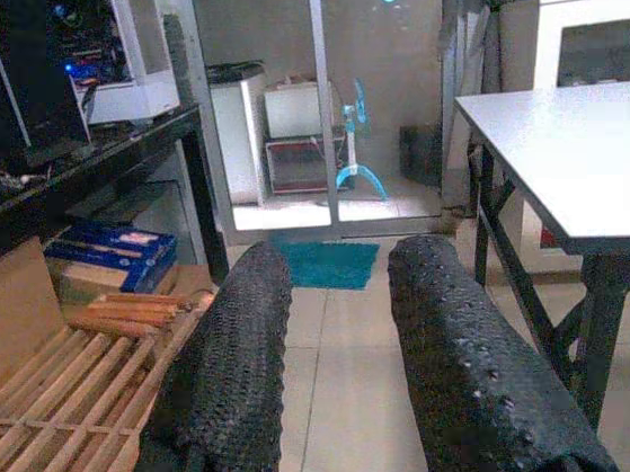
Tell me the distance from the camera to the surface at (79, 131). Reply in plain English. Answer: About 907mm.
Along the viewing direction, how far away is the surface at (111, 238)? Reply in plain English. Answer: The surface at (111, 238) sits about 1032mm away.
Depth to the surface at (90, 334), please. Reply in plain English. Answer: Around 766mm.
